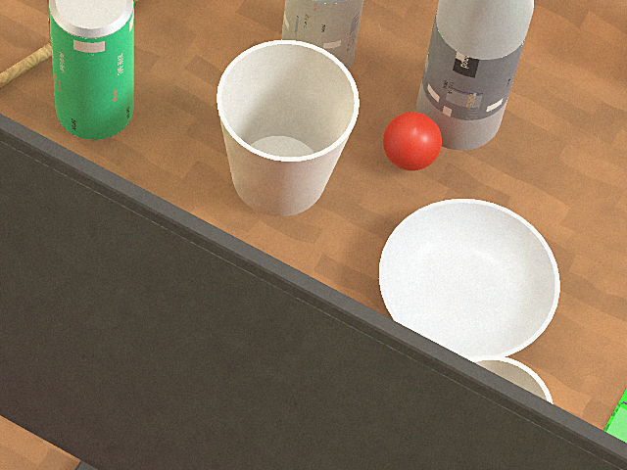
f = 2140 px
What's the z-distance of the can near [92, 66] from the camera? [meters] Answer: Its depth is about 1.37 metres.
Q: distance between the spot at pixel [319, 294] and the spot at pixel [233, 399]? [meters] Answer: It comes to 0.15 metres.
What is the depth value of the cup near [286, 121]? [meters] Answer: 1.45 metres, roughly.
